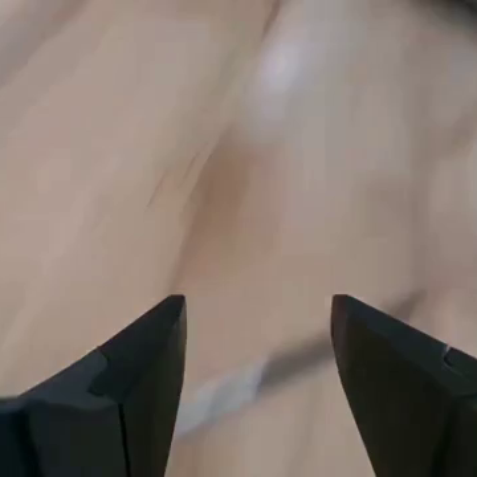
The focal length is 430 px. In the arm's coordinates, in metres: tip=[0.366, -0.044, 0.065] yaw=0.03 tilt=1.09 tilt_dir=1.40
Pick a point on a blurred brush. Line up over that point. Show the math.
Blurred brush: pixel (232, 386)
Spot straight below the gripper: (180, 409)
Gap right in the picture ~ 0.020 m
Gap up in the picture ~ 0.012 m
Picture right, in the arm's axes = (cos(yaw), sin(yaw)) = (cos(0.03), sin(0.03)) = (1.000, 0.030)
Picture up, in the arm's axes = (-sin(yaw), cos(yaw)) = (-0.030, 1.000)
Move = gap right * picture right + gap up * picture up = 0.020 * (1.000, 0.030) + 0.012 * (-0.030, 1.000) = (0.020, 0.013) m
Goal = tip + move = (0.366, -0.044) + (0.020, 0.013) = (0.386, -0.031) m
Distance to move = sqrt(0.020**2 + 0.013**2) = 0.024 m
Lined up before the move (within 0.02 m)? 0.024 >= 0.02, so no
